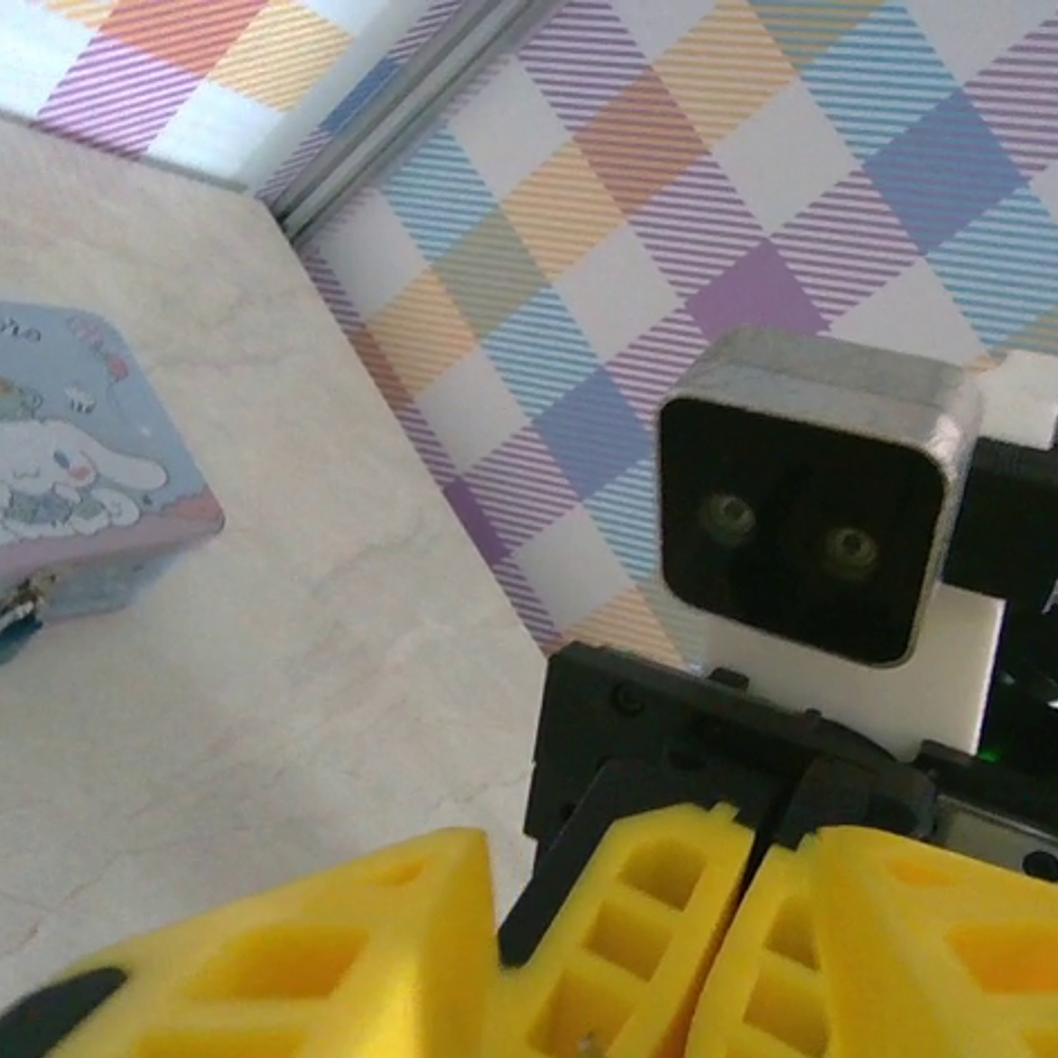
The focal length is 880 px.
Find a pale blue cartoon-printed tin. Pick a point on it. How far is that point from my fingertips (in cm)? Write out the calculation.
Where the fingertips would meet: at (653, 873), depth ≈ 9.3 cm
Pale blue cartoon-printed tin: at (72, 487), depth ≈ 36.4 cm
Ahead = object depth - fingertip depth = 36.4 - 9.3 = 27.1 cm
Right of the fingertips ≈ -24.0 cm
Down from the fingertips ≈ -5.7 cm
Distance = √(ahead² + right² + down²) = √(27.1² + (-24.0)² + (-5.7)²) = 36.6 cm
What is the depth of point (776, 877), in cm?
11.8
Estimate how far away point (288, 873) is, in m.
0.43
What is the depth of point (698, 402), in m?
0.12
